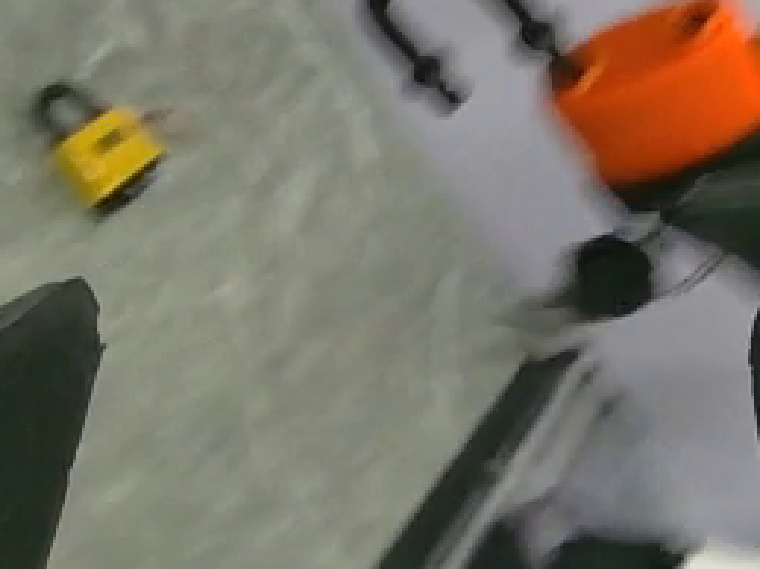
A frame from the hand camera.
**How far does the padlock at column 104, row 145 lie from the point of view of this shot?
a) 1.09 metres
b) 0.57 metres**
b

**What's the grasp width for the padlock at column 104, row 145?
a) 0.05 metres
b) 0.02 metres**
a

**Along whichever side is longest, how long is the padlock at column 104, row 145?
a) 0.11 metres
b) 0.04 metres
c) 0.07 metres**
c

